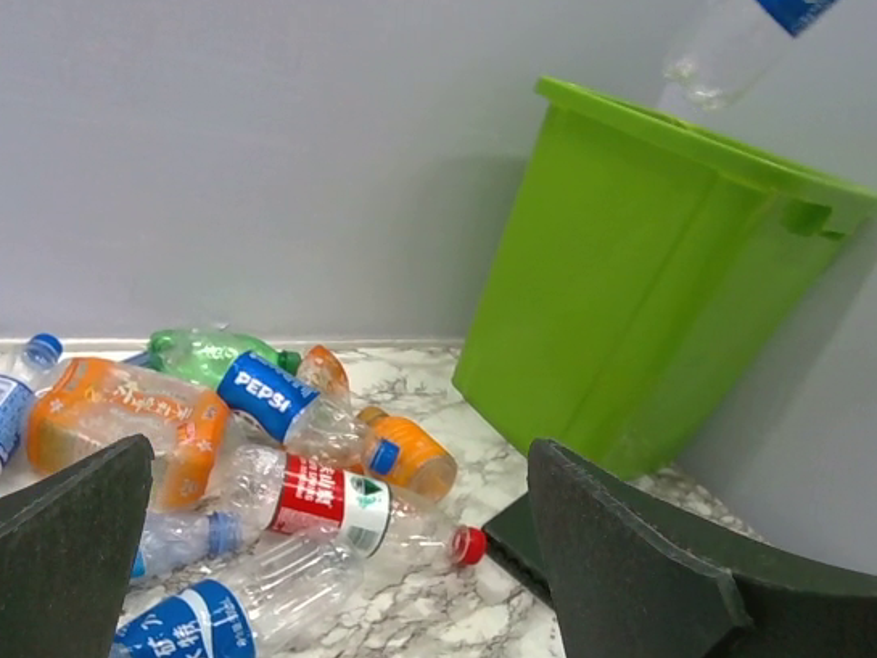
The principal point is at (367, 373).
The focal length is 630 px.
**Give the coordinates of the blue label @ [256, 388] relative to where the fingertips meet when the gripper is closed, in cm, camera axes x right, y down, z forward.**
(-9.1, -0.5, 41.1)

**The bottle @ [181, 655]'s position minus the fingertip position, in camera axes x right, y down, z forward, units of cm: what is it?**
(-10.0, 14.4, 21.1)

